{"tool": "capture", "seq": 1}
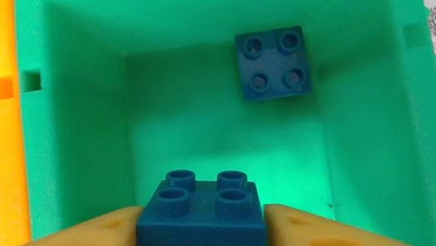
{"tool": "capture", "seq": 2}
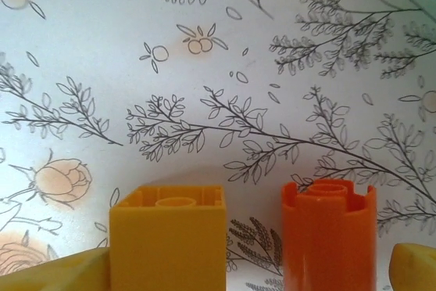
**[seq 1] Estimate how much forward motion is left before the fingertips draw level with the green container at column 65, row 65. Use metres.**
0.031

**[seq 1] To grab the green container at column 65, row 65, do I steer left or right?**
left

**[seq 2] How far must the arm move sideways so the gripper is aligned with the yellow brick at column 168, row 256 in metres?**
0.024 to the left

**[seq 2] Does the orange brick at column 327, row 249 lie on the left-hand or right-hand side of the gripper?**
right

